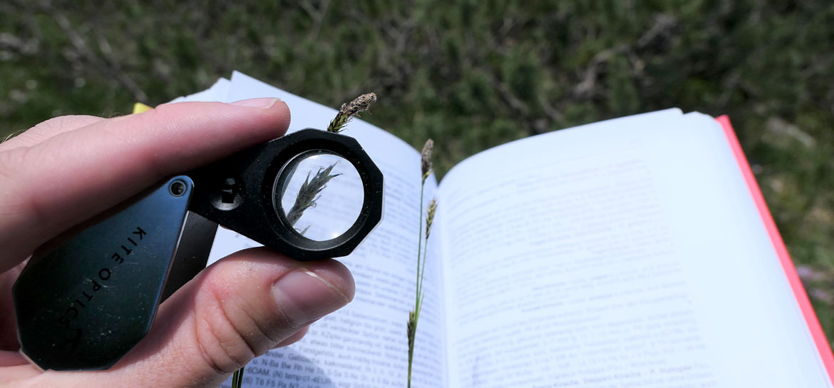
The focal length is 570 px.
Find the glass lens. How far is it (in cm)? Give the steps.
Pixel: (318, 195)
Endpoints: (283, 168), (354, 221)
Apparent span = √((354 - 283)² + (221 - 168)²) = 89 px
Physical span ≈ 2.2 cm
Depth = focal length · physical span / apparent span = 570 · 2.2 / 89 = 14.1 cm
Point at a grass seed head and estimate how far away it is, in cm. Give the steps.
Pixel: (351, 111)
Endpoints: (327, 130), (376, 93)
Apparent span = √((376 - 327)² + (130 - 93)²) = 61 px
Physical span ≈ 1.4 cm
Depth = focal length · physical span / apparent span = 570 · 1.4 / 61 = 13.1 cm
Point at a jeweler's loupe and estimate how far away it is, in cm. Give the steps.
Pixel: (178, 240)
Endpoints: (18, 324), (368, 157)
Apparent span = √((368 - 18)² + (324 - 157)²) = 388 px
Physical span ≈ 8.7 cm
Depth = focal length · physical span / apparent span = 570 · 8.7 / 388 = 12.8 cm
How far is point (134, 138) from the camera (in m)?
0.120
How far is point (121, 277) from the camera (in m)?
0.124
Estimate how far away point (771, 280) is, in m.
0.193
